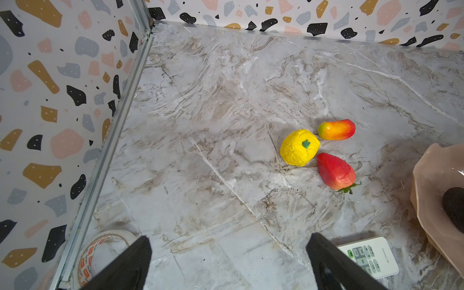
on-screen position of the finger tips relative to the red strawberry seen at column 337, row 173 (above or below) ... below
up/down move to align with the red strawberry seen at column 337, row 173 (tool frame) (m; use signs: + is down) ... +0.077
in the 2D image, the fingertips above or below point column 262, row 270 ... above
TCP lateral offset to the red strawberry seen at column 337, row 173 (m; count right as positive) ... +0.201
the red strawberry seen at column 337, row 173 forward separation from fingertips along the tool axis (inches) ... 7.3
